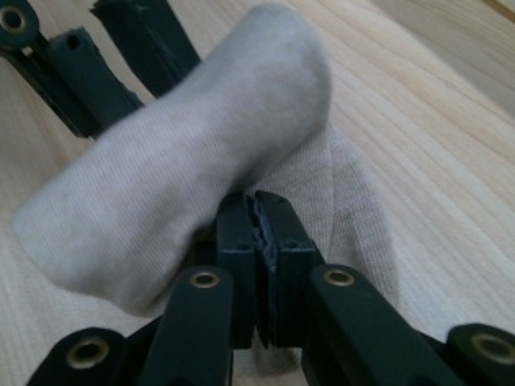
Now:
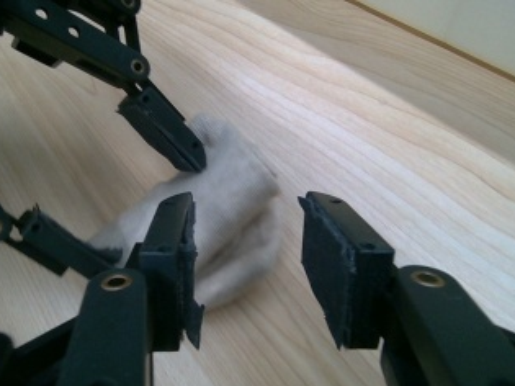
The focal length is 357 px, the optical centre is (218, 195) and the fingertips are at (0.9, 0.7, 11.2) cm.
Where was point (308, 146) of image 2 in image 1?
[350, 121]
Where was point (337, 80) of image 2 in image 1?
[396, 48]
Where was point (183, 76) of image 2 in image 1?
[204, 6]
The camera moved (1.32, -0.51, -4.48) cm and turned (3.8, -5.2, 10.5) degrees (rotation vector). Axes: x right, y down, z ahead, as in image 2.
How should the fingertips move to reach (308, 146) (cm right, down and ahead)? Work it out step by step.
In image 1: (350, 121)
Lens distortion: small
Without the rotation = (350, 121) rotated by (-3.8, 5.2, -10.5) degrees = (372, 117)
Shift in x = 372 − 308 = 64 px
Pixels from centre = 372 − 218 = 154 px
Depth = (focal length × move right − pixels from centre × move ahead) / shift = (357 × 1.32 − 154 × (-4.48)) / 64 = (471.24 − (-689.92)) / 64 = 1161.16 / 64 = 18.1 cm
Right of the camera = (x − centre x) × depth / focal length = (308 − 218) × 18.1 / 357 = 4.6 cm
Down from the camera = (y − centre y) × depth / focal length = (146 − 195) × 18.1 / 357 = -2.5 cm
Offset = (right, down, depth) − fingertips = (4.6, -2.5, 18.1) − (0.9, 0.7, 11.2) = (3.7, -3.2, 6.9) cm
Would the fingertips close on that exact spot? no
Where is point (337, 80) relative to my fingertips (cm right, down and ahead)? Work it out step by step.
In image 1: (396, 48)
Lens distortion: small
Without the rotation = (396, 48) rotated by (-3.8, 5.2, -10.5) degrees = (404, 36)
Shift in x = 404 − 337 = 67 px
Pixels from centre = 404 − 218 = 186 px
Depth = (focal length × move right − pixels from centre × move ahead) / shift = (357 × 1.32 − 186 × (-4.48)) / 67 = (471.24 − (-833.28)) / 67 = 1304.52 / 67 = 19.5 cm
Right of the camera = (x − centre x) × depth / focal length = (337 − 218) × 19.5 / 357 = 6.5 cm
Down from the camera = (y − centre y) × depth / focal length = (80 − 195) × 19.5 / 357 = -6.3 cm
Offset = (right, down, depth) − fingertips = (6.5, -6.3, 19.5) − (0.9, 0.7, 11.2) = (5.6, -7.0, 8.3) cm
Would the fingertips close on that exact spot? no
